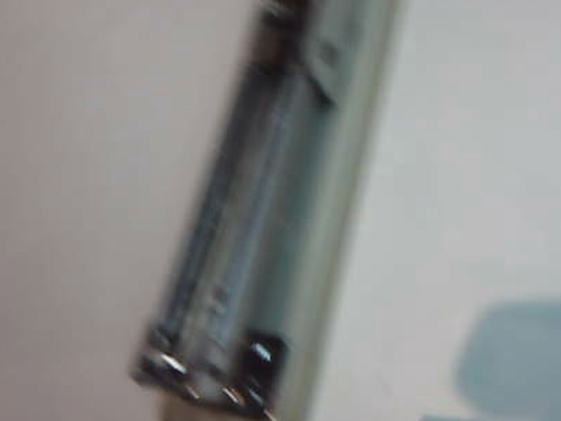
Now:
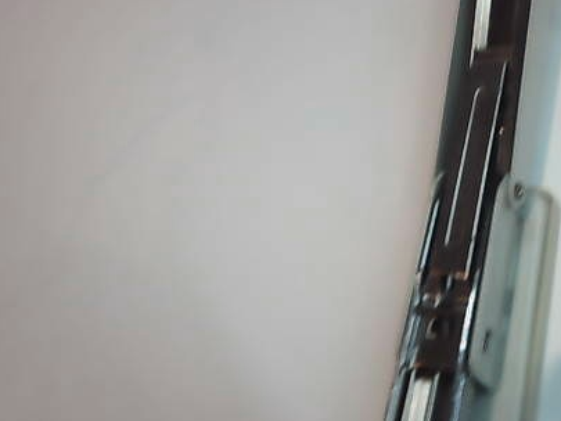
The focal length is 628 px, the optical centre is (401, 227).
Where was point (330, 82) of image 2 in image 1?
out of view
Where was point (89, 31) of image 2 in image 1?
out of view
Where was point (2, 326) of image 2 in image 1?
out of view
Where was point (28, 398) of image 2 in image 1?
out of view
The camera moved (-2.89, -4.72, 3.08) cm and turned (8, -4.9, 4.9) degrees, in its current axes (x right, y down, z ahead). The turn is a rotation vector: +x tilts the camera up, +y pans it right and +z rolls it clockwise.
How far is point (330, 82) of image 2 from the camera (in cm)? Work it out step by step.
Match in image 1: out of view, so can't triangulate
Depth by eye: about 22.6 cm
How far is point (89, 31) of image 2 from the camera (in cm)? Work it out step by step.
Match in image 1: out of view, so can't triangulate
Depth by eye: about 29.3 cm
